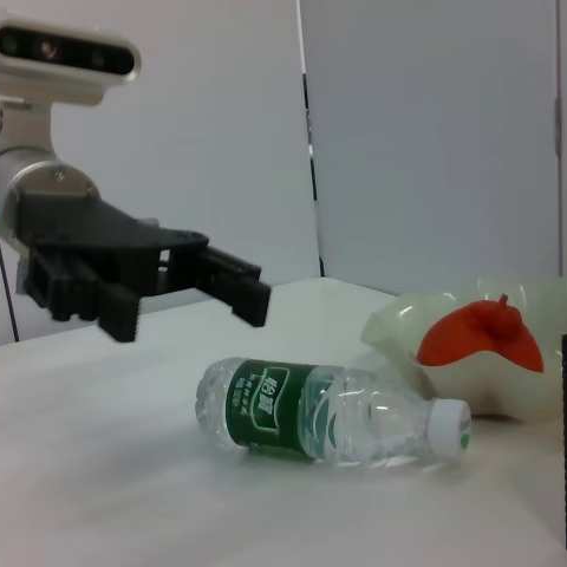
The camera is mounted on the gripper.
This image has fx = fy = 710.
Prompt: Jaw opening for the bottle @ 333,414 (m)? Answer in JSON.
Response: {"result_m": 0.06}

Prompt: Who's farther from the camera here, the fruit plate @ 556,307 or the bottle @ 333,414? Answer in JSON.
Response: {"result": "fruit plate"}

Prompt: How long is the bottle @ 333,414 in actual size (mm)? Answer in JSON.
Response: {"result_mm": 177}

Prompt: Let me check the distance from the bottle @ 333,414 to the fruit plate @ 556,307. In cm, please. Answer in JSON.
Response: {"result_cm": 27}

